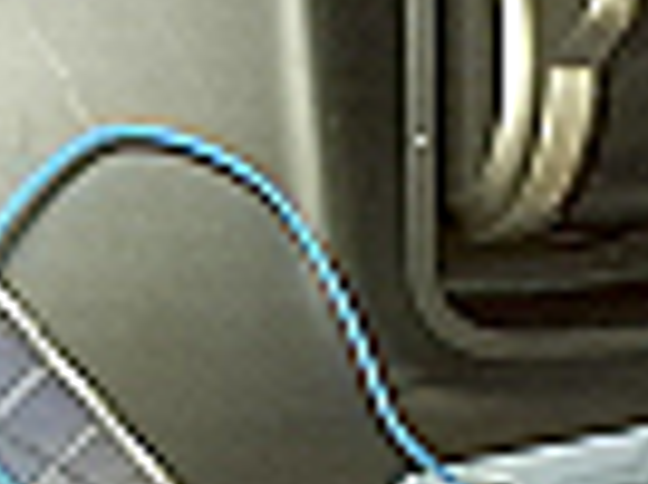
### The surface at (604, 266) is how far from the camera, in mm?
The depth is 418 mm.

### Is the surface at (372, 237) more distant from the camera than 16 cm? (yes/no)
Yes.

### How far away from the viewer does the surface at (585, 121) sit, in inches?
It's roughly 10.7 in from the lens.

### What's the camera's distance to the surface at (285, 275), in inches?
Around 13.1 in.

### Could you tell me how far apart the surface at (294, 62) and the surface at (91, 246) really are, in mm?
Somewhere around 95 mm.

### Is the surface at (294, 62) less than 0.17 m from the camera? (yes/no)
No.

